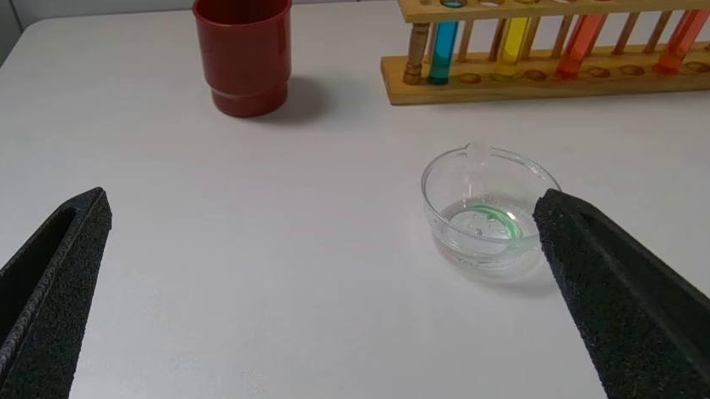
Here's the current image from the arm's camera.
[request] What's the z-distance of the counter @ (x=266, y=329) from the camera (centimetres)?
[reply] 32.9 centimetres
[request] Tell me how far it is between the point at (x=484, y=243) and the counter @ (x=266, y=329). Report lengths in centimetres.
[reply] 14.8 centimetres
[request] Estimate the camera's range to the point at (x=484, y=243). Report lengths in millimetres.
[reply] 363 millimetres
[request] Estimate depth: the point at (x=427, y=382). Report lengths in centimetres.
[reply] 31.2 centimetres
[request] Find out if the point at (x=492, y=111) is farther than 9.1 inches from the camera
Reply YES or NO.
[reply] YES
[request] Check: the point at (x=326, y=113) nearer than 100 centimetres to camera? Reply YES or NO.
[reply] YES
